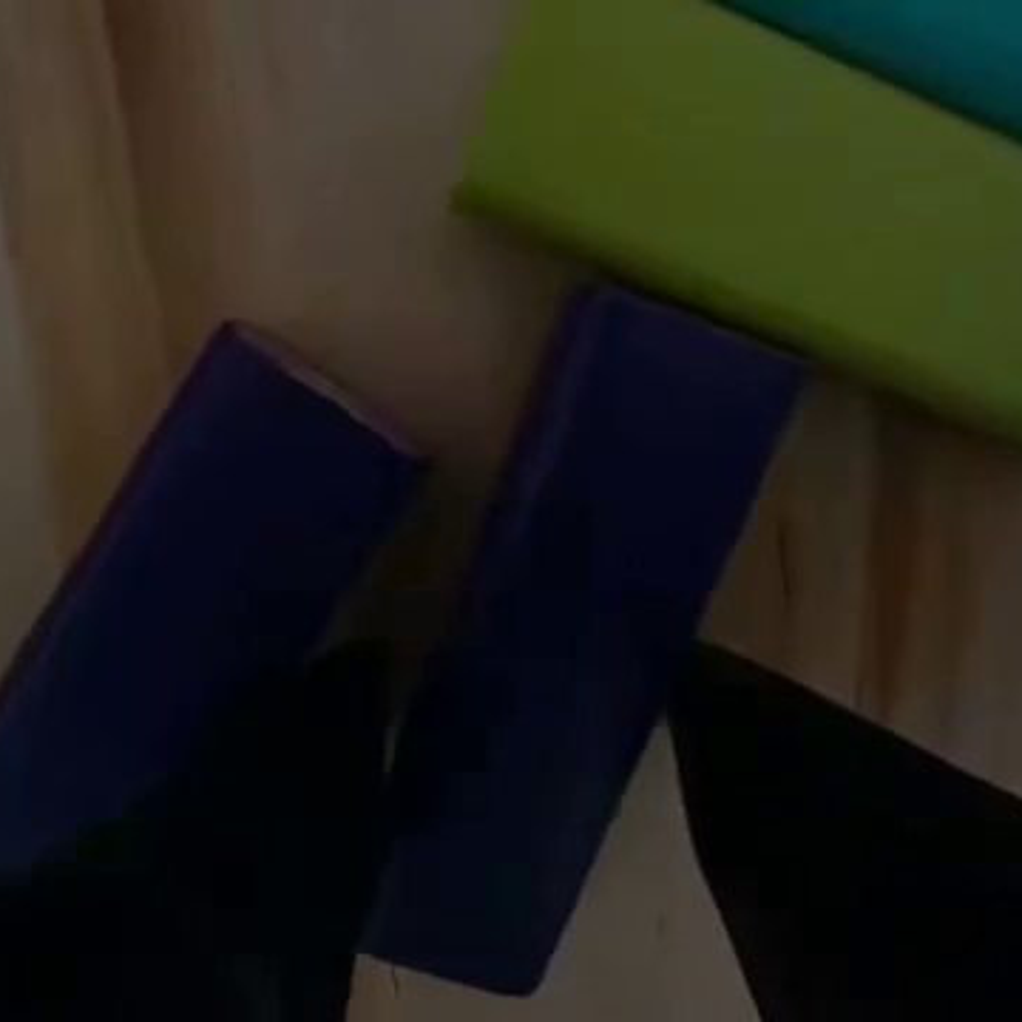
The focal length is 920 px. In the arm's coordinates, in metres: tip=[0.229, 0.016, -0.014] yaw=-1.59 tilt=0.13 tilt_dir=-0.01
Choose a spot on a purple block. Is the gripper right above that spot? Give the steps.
Purple block: at (591, 625)
Going straight down, the gripper lands at: (531, 679)
Error right in the image ≈ 0.004 m
Error up in the image ≈ 0.013 m
Image right, in the arm's axes = (cos(yaw), sin(yaw)) = (cos(-1.59), sin(-1.59)) = (-0.019, -1.000)
Image up, in the arm's axes = (-sin(yaw), cos(yaw)) = (1.000, -0.019)
Move = error right · image right + error up · image up = 0.004 · (-0.019, -1.000) + 0.013 · (1.000, -0.019) = (0.013, -0.004) m
New position = tip + move = (0.229, 0.016) + (0.013, -0.004) = (0.242, 0.012) m
Distance to move = √(0.013² + (-0.004)²) = 0.014 m
Lined up (within 0.02 m)? 0.014 < 0.02, so yes
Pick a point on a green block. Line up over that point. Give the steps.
Green block: at (870, 242)
Going straight down, the gripper lands at: (531, 679)
Error right in the image ≈ 0.026 m
Error up in the image ≈ 0.048 m
Image right, in the arm's axes = (cos(yaw), sin(yaw)) = (cos(-1.59), sin(-1.59)) = (-0.019, -1.000)
Image up, in the arm's axes = (-sin(yaw), cos(yaw)) = (1.000, -0.019)
Move = error right · image right + error up · image up = 0.026 · (-0.019, -1.000) + 0.048 · (1.000, -0.019) = (0.048, -0.027) m
New position = tip + move = (0.229, 0.016) + (0.048, -0.027) = (0.277, -0.011) m
Distance to move = √(0.048² + (-0.027)²) = 0.055 m
Already lined up (within 0.02 m)? 0.055 ≥ 0.02, so no
